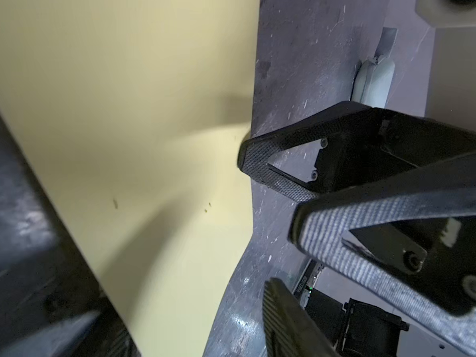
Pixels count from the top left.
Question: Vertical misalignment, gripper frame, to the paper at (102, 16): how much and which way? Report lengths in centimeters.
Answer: 8.5 centimetres up

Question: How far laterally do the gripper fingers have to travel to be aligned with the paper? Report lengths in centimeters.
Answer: 2.1 centimetres left

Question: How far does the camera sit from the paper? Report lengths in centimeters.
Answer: 5.8 centimetres

